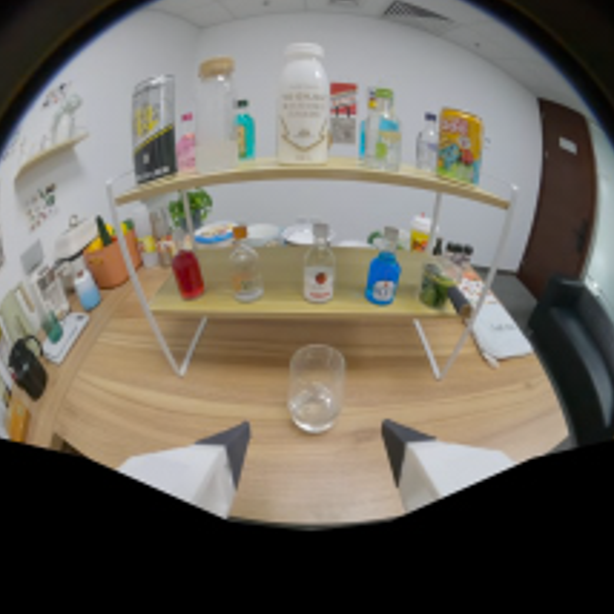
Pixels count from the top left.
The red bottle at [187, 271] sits 30.0 cm from the camera.
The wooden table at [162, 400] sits 36.5 cm from the camera.
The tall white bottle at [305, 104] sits 17.5 cm from the camera.
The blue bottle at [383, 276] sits 29.3 cm from the camera.
